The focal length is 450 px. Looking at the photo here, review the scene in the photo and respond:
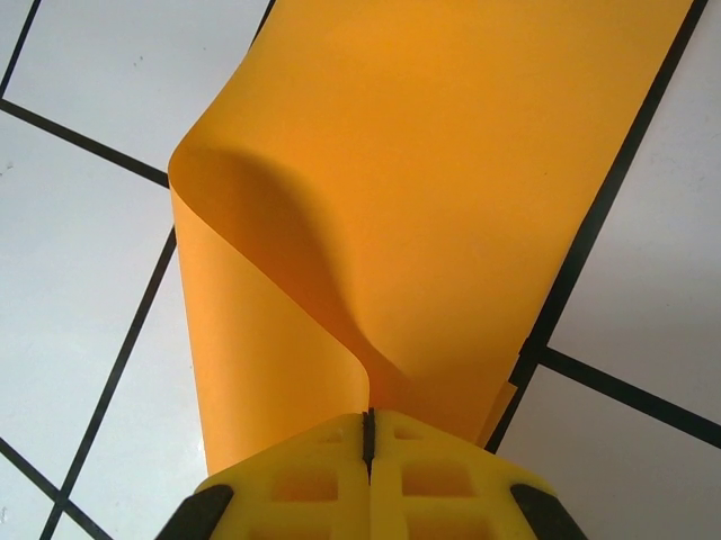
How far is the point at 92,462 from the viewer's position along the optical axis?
130mm

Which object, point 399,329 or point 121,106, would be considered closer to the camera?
point 399,329

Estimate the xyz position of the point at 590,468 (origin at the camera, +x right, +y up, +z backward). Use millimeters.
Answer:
(46, -39, -88)

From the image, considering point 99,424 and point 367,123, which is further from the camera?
point 99,424

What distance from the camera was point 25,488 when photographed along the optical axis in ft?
0.451

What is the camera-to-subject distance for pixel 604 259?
0.299 feet

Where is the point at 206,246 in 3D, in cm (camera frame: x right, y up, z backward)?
(-3.8, 0.7, -11.0)

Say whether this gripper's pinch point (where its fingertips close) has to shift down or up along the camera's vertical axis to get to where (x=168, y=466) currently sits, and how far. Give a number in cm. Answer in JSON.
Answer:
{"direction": "down", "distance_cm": 1.8}

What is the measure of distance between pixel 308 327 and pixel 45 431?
0.099m

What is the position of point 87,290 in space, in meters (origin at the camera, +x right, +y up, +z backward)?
(-0.085, -0.005, -0.138)

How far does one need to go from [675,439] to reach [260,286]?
0.301 ft

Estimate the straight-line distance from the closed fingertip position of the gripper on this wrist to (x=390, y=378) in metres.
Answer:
0.014

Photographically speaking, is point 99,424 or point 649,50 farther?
point 99,424

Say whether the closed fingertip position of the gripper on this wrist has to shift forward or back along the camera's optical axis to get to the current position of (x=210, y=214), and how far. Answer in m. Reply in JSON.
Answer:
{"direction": "forward", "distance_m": 0.020}

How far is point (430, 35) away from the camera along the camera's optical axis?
4.23 inches

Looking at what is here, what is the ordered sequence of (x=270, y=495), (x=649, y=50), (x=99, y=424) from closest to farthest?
1. (x=270, y=495)
2. (x=649, y=50)
3. (x=99, y=424)

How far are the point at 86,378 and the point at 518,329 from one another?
0.125m

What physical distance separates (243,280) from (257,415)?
3.2 cm

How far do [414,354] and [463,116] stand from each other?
56 mm

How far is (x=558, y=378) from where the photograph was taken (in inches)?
3.62

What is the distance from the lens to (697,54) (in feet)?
0.294

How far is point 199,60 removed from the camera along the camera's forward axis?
132mm

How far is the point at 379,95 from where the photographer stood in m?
0.109

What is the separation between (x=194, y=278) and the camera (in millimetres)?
111

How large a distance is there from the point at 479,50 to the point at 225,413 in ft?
0.342

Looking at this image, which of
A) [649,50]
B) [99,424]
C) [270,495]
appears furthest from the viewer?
[99,424]

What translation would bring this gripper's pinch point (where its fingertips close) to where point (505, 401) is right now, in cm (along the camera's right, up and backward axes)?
(2.9, 0.7, -0.2)
